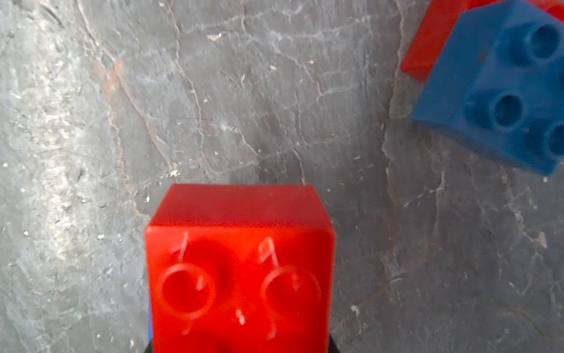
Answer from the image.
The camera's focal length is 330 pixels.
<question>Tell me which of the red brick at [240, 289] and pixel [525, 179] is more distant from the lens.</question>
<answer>The farther one is pixel [525, 179].</answer>
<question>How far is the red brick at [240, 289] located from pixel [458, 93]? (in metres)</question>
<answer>Best guess: 0.072 m.</answer>
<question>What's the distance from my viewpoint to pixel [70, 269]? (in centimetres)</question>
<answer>It's about 11.3 cm away.</answer>
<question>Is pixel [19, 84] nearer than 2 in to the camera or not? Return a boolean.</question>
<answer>False</answer>
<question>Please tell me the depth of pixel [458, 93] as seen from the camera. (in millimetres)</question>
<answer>Roughly 90 mm.</answer>
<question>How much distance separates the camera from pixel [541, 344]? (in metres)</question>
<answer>It's about 0.162 m away.</answer>
